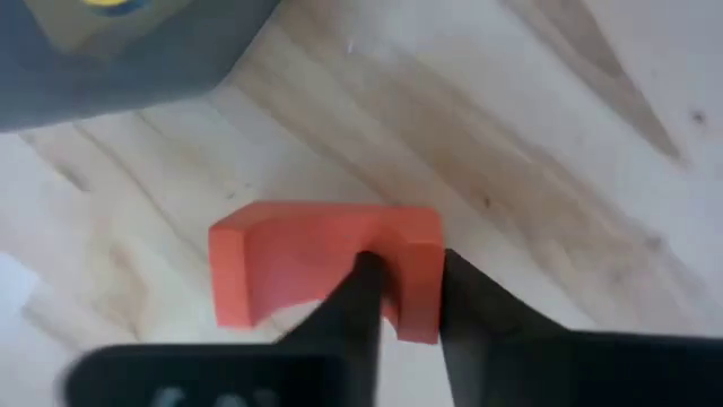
Of the spot at (642, 379) and the spot at (531, 310), the lower depth value goes to the spot at (642, 379).
Relative to the camera, the spot at (136, 251) sits at a depth of 12.8 centimetres.
Along the camera's viewing axis, the spot at (541, 161) is 10.5 centimetres out.
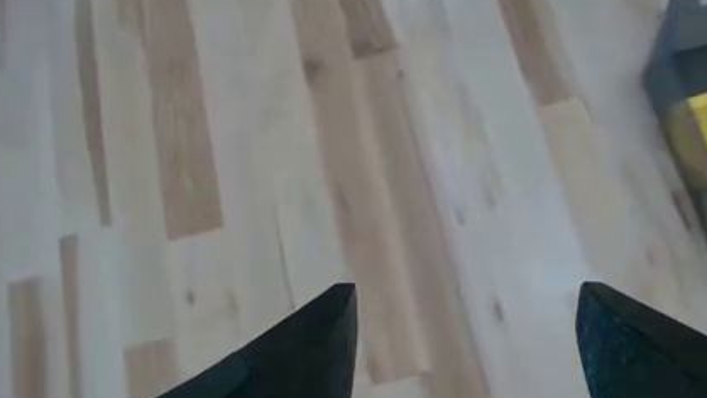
Of the spot at (180, 165) and the spot at (670, 266), the lower depth value goes to the spot at (670, 266).
Relative to the camera, the spot at (565, 339) sits at a depth of 37.3 centimetres.
Along the camera's viewing axis, the spot at (244, 304) is 42.5 centimetres out.
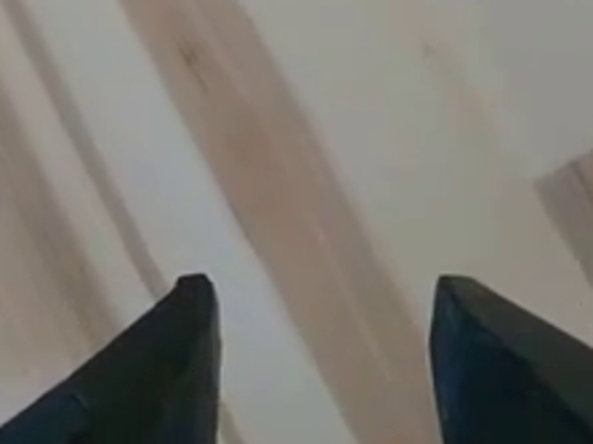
Of the spot at (333, 184) and the spot at (477, 299), the lower depth value goes to the spot at (477, 299).
Relative to the camera, the spot at (264, 59) sits at a depth of 28.6 centimetres.
Along the camera's viewing axis, the spot at (59, 136) is 31.8 centimetres out.
